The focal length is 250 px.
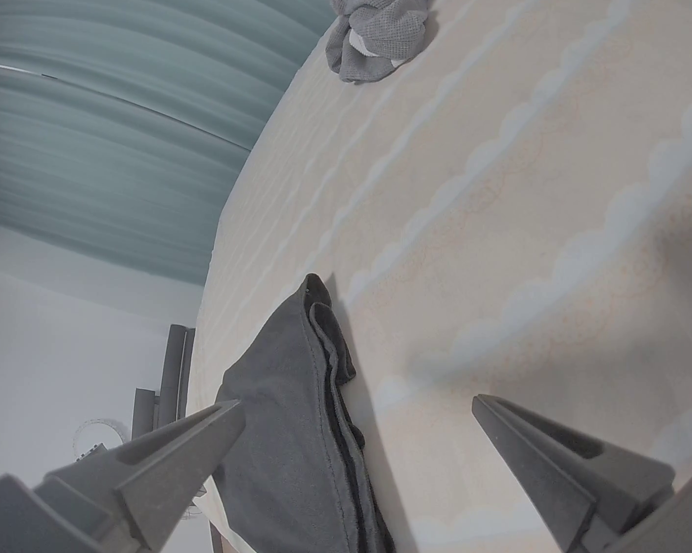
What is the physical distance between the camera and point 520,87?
10.6 cm

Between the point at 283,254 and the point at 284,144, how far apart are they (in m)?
0.349

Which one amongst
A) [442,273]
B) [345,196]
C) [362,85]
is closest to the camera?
[442,273]

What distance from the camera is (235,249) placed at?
0.628 m

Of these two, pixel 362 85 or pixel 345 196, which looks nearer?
pixel 345 196

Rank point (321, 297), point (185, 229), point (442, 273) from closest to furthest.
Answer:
point (442, 273) → point (321, 297) → point (185, 229)

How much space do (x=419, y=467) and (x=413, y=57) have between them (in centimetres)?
33.4

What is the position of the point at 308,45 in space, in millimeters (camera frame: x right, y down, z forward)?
(-199, -1189, 1021)

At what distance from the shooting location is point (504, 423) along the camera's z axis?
64 mm

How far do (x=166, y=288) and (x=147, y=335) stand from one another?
55.6cm

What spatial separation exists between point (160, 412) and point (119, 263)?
1.439 metres

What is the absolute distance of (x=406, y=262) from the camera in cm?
15.1

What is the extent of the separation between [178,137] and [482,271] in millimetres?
1800

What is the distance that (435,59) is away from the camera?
6.85 inches

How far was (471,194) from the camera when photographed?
0.405ft

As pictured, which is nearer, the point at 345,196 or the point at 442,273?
the point at 442,273

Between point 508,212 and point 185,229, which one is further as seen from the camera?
point 185,229

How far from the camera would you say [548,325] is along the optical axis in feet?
0.265

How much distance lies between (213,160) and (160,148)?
364 millimetres

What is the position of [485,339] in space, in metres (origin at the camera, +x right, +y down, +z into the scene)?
(0.061, 0.028, 0.101)

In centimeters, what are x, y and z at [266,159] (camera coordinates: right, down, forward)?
(-22.4, -33.0, 66.1)

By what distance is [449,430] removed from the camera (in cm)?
10.1

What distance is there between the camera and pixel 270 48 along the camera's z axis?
998mm
